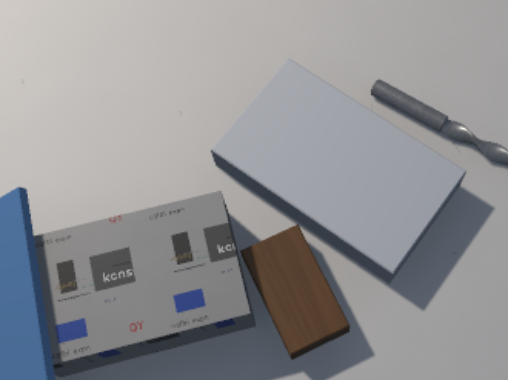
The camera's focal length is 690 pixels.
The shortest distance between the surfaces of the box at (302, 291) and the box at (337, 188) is 6mm.
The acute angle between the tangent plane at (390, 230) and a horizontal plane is 0°.
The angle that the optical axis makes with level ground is 67°.
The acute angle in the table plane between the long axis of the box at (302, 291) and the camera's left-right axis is 66°.
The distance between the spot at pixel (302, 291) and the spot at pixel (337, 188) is 60mm.
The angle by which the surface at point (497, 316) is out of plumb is 90°.
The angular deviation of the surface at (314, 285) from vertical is 90°.
